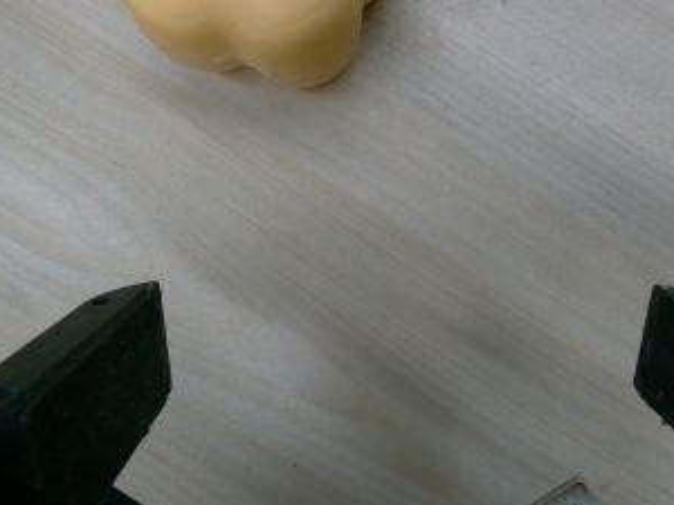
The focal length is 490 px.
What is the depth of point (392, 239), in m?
0.13
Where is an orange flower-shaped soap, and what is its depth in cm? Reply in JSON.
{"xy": [290, 39], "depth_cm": 9.8}
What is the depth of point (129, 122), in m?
0.13
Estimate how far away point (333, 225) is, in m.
0.13
